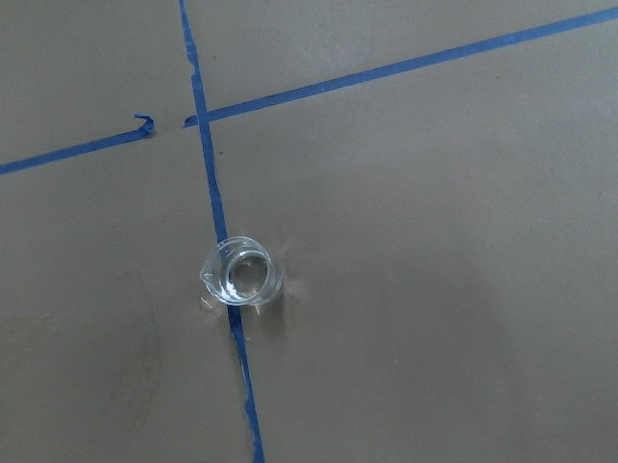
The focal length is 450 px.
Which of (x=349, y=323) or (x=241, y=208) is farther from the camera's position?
(x=241, y=208)

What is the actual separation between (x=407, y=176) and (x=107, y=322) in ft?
0.943

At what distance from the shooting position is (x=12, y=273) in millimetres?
407

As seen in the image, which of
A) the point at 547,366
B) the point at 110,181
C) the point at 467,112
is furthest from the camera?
the point at 110,181

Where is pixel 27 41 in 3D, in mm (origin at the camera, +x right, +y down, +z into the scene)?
(-287, -191, 451)

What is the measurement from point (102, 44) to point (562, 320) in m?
0.482

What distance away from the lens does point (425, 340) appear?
35.4 centimetres

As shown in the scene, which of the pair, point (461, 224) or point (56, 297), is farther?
point (56, 297)

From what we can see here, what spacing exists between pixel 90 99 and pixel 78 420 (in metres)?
0.292

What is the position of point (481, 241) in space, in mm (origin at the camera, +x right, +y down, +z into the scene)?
(139, 9, 362)

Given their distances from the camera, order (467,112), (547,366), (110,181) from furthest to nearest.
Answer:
(110,181)
(467,112)
(547,366)

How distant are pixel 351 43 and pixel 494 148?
0.158 metres

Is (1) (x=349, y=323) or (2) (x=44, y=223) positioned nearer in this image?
(1) (x=349, y=323)

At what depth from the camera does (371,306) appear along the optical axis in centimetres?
36.4

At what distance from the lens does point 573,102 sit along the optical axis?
0.373m

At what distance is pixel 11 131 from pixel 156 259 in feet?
0.669

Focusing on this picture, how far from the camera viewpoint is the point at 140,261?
39.4 centimetres

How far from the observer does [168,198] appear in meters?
0.402

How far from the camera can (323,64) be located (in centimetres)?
40.7

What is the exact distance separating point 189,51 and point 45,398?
0.338 metres

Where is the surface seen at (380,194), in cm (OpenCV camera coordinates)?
(6.0, -3.0, 37.9)

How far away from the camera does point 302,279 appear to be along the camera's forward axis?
1.228ft

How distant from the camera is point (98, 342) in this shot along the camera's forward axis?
0.385 meters
